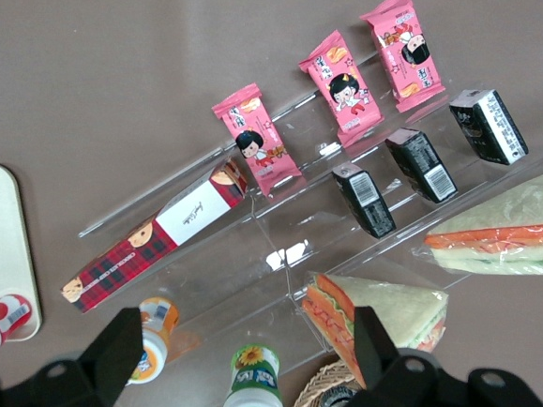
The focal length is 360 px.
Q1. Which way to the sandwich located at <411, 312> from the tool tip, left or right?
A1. right

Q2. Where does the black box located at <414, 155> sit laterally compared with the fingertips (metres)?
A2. 0.144 right

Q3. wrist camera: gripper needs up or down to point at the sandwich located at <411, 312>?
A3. down

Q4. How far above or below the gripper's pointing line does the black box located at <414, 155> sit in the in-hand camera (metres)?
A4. 0.058 up

